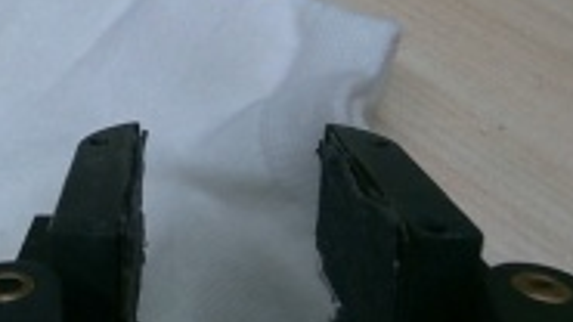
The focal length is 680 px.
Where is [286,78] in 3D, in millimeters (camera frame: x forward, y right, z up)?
(121, 0, 15)

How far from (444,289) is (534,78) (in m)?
0.087

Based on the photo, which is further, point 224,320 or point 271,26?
point 271,26

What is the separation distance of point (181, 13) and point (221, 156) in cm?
3.8

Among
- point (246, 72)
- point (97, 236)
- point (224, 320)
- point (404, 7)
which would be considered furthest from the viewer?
point (404, 7)

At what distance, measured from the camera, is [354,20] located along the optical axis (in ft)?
0.410

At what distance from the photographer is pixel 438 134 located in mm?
141

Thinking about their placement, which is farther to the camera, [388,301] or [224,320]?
[224,320]

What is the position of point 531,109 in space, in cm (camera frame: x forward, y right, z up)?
(14.4, 4.8, 1.0)

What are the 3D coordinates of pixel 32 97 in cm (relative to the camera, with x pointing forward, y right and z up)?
(13.0, -5.1, 1.3)

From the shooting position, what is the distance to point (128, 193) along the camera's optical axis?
77 millimetres

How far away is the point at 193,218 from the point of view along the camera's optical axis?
4.16 inches

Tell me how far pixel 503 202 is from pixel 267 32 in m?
0.055

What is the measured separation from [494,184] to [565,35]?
0.040 meters

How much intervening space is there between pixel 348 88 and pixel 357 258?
4.0 centimetres

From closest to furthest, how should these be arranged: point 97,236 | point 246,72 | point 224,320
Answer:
1. point 97,236
2. point 224,320
3. point 246,72

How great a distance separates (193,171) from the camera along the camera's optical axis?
11.1 centimetres

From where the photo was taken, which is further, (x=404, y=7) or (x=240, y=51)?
(x=404, y=7)

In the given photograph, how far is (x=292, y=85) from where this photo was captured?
0.395 feet

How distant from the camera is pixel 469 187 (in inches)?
5.35

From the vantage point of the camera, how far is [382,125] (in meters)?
0.139

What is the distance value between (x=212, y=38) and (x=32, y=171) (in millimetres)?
43

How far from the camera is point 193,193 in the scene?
0.357ft
